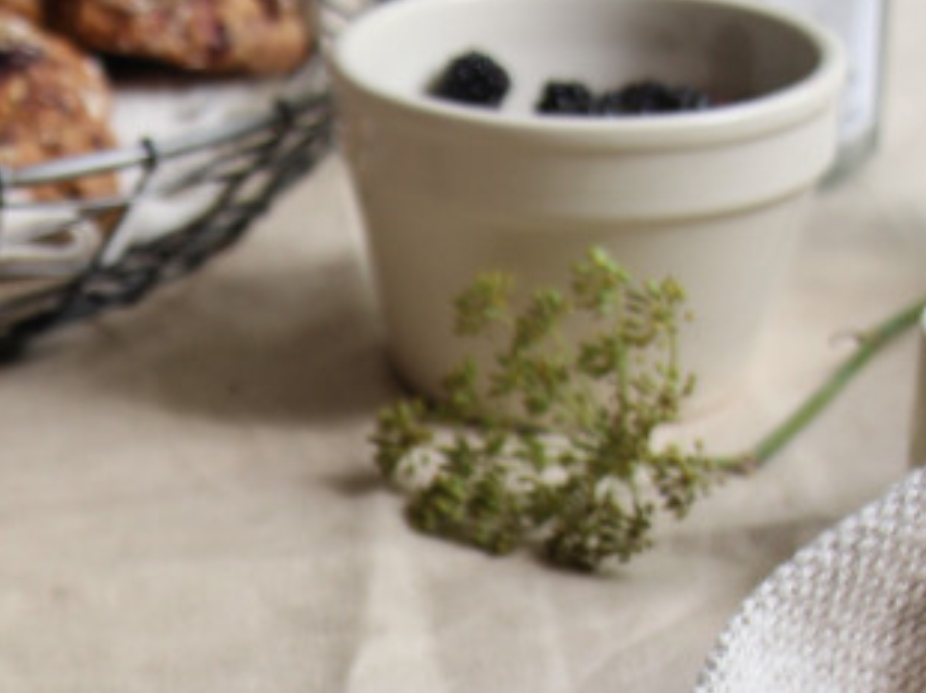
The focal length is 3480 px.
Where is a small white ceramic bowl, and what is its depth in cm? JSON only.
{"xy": [583, 165], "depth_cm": 72.6}
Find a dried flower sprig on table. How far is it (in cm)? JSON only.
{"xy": [578, 422], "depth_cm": 72.8}
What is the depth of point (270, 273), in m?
0.86
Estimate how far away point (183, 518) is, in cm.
75.0
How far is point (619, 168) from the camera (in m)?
0.72
